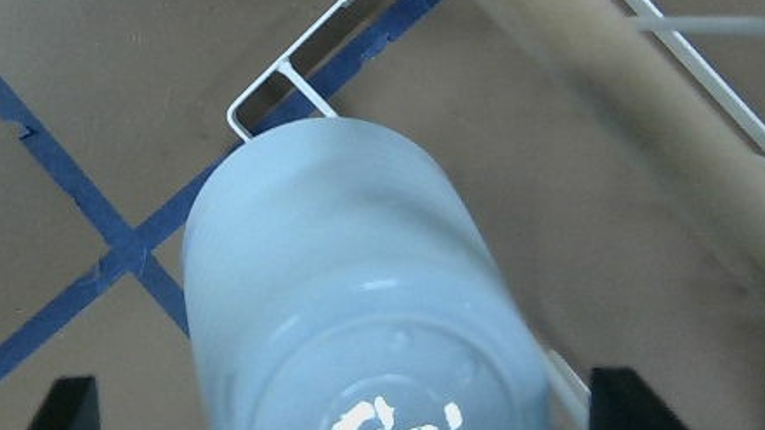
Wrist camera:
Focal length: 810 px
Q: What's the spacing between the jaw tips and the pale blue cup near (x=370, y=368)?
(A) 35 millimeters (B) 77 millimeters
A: A
